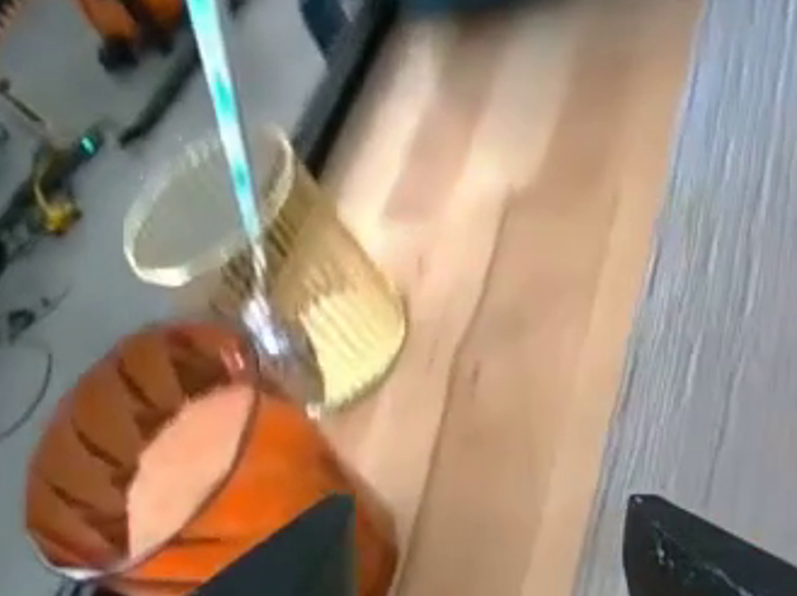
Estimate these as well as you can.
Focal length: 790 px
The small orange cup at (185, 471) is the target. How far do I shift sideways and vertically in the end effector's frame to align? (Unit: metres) Shift 0.091 metres left and 0.061 metres down.
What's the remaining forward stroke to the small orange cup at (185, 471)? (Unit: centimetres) Approx. 14.4 centimetres.
